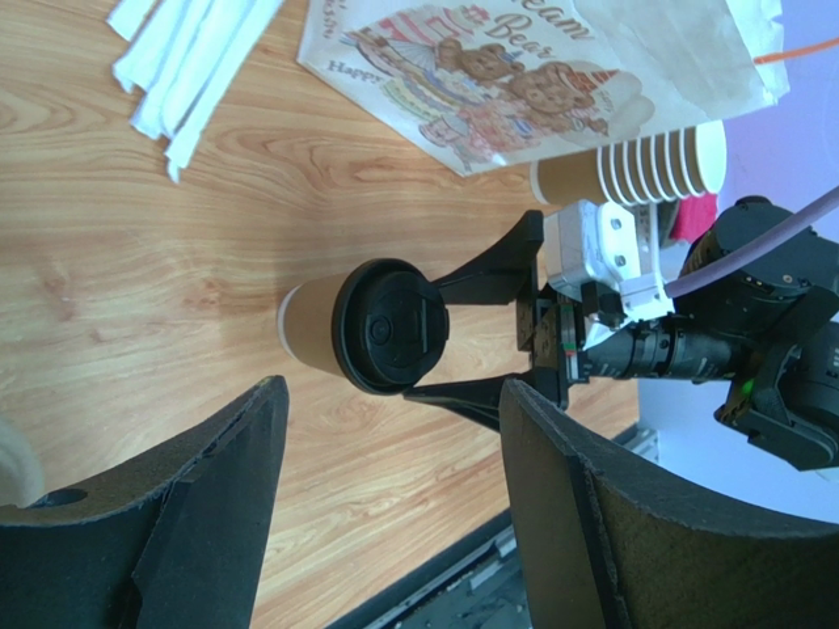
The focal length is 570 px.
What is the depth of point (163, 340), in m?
0.35
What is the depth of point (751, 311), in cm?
29.9
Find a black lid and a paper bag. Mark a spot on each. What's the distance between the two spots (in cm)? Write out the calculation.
Black lid: at (390, 308), depth ≈ 35.5 cm
Paper bag: at (510, 81), depth ≈ 41.2 cm
Difference across the image ≈ 18.8 cm
Depth difference = 41.2 - 35.5 = 5.7 cm
Distance = √(difference across the image² + depth difference²) = √(18.8² + 5.7²) = 19.6 cm
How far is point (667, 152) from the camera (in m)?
0.53
